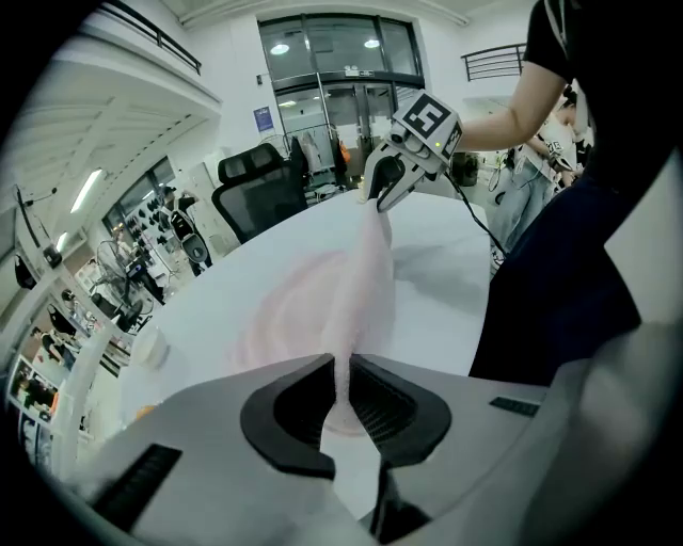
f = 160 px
[INFO] depth of the spot at pixel [343, 175]: 3.4 m
[INFO] the spot at pixel [416, 260] distance from the spot at pixel [334, 125]: 4.0 m
[INFO] true distance the spot at pixel [404, 241] to the spot at pixel [485, 203]: 3.6 m
[INFO] the spot at pixel [334, 125] depth value: 2.8 m
